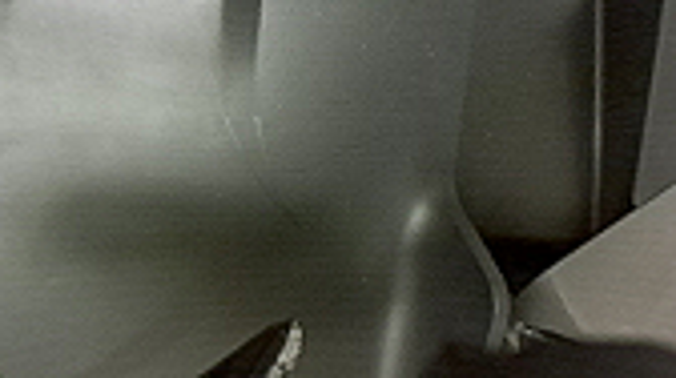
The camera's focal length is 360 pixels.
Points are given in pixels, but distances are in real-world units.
* **the spot at (565,94) ↔ the spot at (86,26) distance:** 32.5 cm
* **3D distance between the spot at (231,191) and the spot at (517,138):** 22.4 cm
* **farther from camera (the spot at (613,195) vs the spot at (283,247)):** the spot at (613,195)
